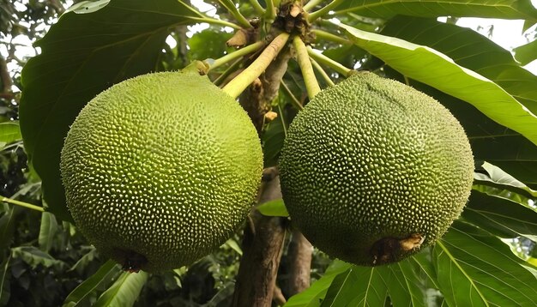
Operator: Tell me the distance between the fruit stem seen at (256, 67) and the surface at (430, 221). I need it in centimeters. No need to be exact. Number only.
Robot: 28
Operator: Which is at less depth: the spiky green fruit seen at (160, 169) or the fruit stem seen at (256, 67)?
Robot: spiky green fruit
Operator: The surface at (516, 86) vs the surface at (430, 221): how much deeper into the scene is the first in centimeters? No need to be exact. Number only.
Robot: 16
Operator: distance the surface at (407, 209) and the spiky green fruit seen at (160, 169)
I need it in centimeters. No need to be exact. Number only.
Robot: 26
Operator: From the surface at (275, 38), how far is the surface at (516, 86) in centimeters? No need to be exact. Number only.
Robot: 30
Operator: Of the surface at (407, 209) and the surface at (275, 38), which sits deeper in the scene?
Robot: surface at (275, 38)
